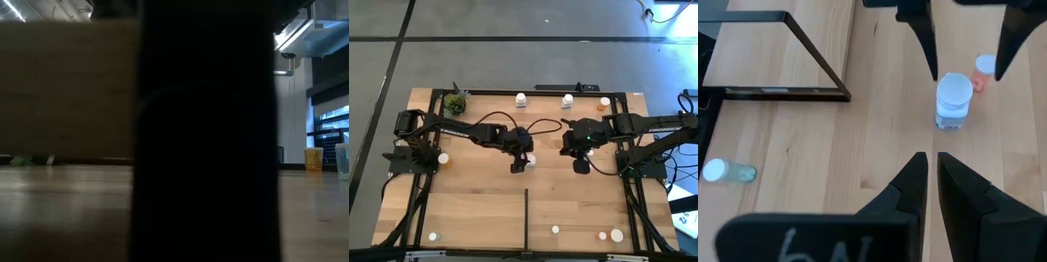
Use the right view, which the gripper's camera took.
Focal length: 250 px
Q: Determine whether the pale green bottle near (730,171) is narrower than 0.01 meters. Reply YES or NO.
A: NO
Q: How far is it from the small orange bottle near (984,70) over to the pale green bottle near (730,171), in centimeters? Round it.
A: It comes to 33 centimeters.
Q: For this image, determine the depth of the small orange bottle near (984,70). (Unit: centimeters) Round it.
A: Estimated at 30 centimeters.
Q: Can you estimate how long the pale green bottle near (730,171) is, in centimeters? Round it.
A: About 6 centimeters.
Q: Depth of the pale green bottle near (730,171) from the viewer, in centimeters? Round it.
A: Estimated at 29 centimeters.
